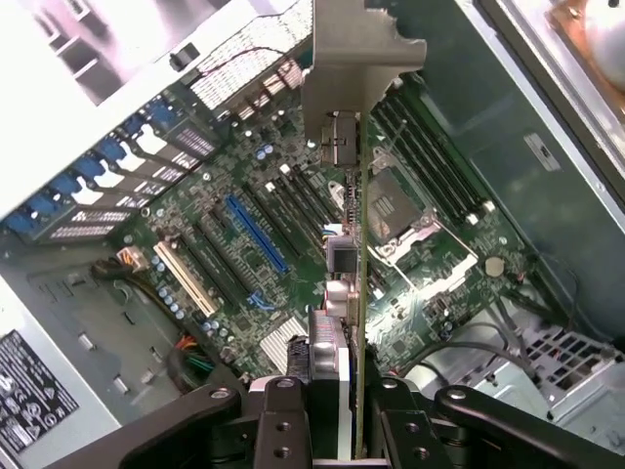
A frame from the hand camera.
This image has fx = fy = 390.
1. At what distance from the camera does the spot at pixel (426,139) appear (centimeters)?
37.4 cm, roughly.
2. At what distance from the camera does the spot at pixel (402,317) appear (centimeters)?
38.2 cm, roughly.
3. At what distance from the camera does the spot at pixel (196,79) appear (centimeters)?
24.8 cm, roughly.
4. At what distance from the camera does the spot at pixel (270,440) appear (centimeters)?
7.8 cm, roughly.
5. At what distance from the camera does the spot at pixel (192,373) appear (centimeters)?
33.0 cm, roughly.
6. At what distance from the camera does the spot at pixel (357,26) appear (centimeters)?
8.5 cm, roughly.
